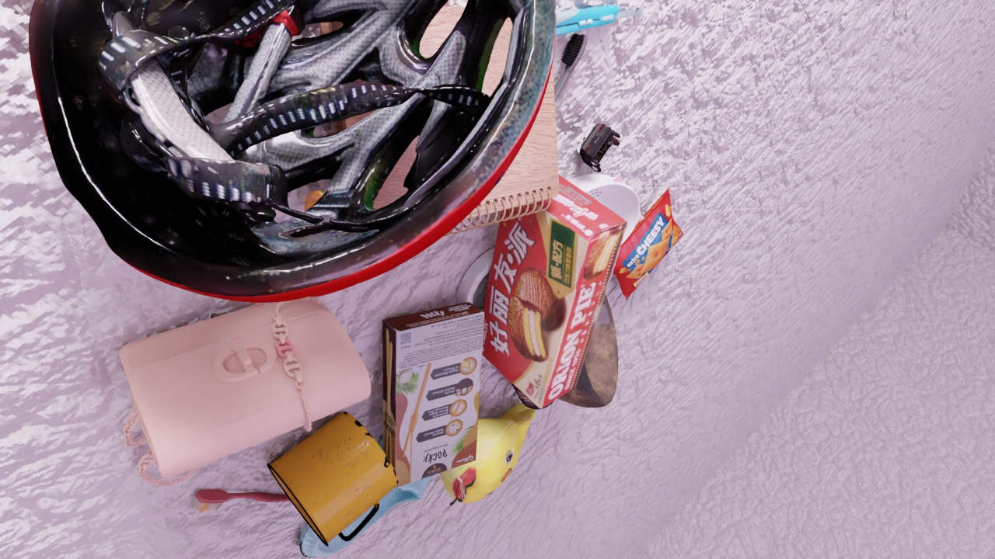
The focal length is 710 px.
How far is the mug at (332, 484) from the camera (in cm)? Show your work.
Opposite edges: (293, 505), (377, 441)
Real size ≈ 10.7 cm
Apparent size = √((377 − 293)² + (505 − 441)²) = 106 px
Distance from the camera = focal length × real size ÷ apparent size = 710 × 10.7 ÷ 106 = 71.7 cm
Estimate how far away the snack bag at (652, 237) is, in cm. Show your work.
Opposite edges: (667, 189), (626, 298)
Real size ≈ 16.0 cm
Apparent size = √((667 − 626)² + (298 − 189)²) = 116 px
Distance from the camera = focal length × real size ÷ apparent size = 710 × 16.0 ÷ 116 = 97.9 cm
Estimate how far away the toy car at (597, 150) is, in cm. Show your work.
Opposite edges: (611, 128), (586, 164)
Real size ≈ 4.6 cm
Apparent size = √((611 − 586)² + (164 − 128)²) = 44 px
Distance from the camera = focal length × real size ÷ apparent size = 710 × 4.6 ÷ 44 = 74.2 cm
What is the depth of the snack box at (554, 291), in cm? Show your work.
Opposite edges: (583, 191), (521, 400)
Real size ≈ 22.8 cm
Apparent size = √((583 − 521)² + (400 − 191)²) = 218 px
Distance from the camera = focal length × real size ÷ apparent size = 710 × 22.8 ÷ 218 = 74.3 cm
